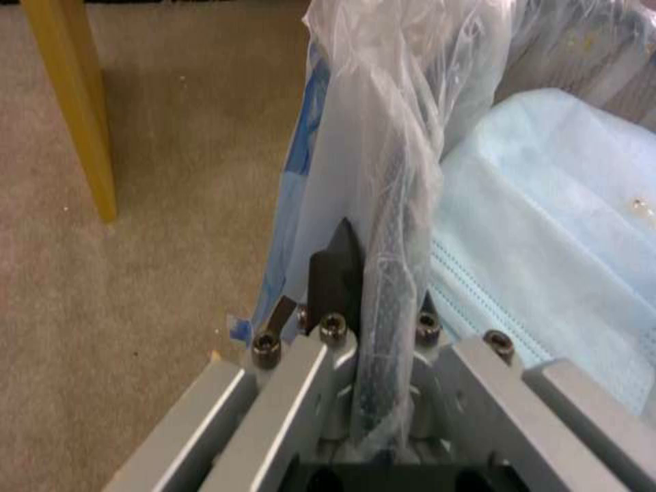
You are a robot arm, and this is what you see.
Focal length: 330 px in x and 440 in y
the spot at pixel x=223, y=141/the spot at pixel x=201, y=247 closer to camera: The spot at pixel x=201, y=247
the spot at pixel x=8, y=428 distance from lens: 42.5 cm
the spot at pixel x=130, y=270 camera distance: 57.6 cm
